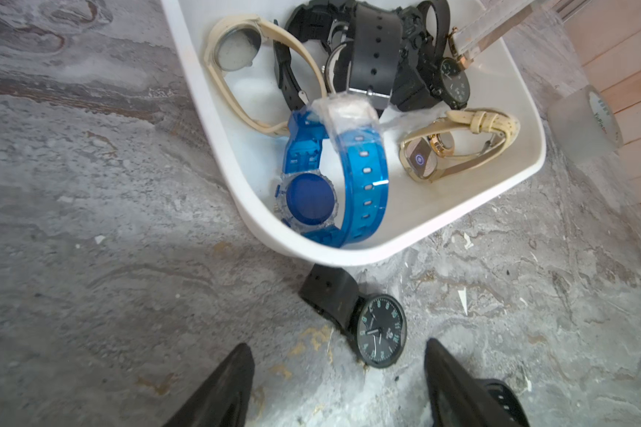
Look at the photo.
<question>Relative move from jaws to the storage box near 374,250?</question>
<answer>1.4 cm right / 3.2 cm up / 1.8 cm forward</answer>
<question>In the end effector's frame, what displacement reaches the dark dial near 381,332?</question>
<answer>2.6 cm right / 4.2 cm down / 4.2 cm forward</answer>
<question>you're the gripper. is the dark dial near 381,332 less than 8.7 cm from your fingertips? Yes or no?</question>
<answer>yes</answer>
